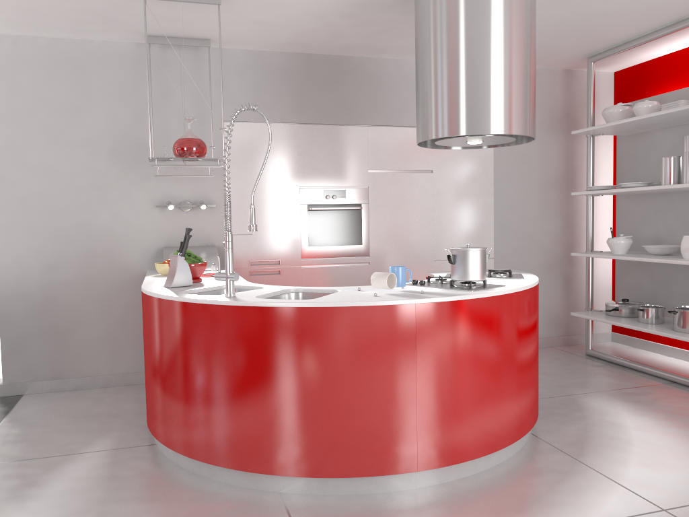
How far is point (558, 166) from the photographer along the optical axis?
18.4 feet

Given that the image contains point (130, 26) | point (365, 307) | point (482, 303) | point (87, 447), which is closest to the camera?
point (365, 307)

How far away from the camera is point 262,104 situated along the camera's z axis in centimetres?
478

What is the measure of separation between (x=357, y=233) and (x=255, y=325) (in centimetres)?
251

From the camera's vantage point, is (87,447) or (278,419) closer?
(278,419)

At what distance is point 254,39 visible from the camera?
14.7ft

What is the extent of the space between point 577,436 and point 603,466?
0.41 meters

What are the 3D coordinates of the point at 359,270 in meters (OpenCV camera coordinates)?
(0.13, 0.11, 5.10)

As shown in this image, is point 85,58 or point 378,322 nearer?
point 378,322

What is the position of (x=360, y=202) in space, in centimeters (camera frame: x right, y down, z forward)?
(14, -48, 507)

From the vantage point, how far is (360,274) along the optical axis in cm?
510

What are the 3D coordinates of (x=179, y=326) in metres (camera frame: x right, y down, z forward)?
(-0.80, 0.33, 2.89)

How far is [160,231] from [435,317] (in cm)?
271

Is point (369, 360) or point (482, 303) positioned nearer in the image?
point (369, 360)

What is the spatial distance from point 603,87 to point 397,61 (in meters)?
2.11

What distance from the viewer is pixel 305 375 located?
2.63 metres

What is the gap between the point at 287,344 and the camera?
263 centimetres

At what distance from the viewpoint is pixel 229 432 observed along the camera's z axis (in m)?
2.75

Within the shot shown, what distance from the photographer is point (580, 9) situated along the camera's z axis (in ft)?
13.0

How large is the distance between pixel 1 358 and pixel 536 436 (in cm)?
389

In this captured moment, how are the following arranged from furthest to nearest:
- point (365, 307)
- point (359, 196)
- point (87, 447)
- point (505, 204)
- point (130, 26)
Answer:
point (505, 204) > point (359, 196) > point (130, 26) > point (87, 447) > point (365, 307)

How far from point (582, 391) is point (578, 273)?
1808 mm

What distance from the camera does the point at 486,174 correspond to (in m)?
5.38
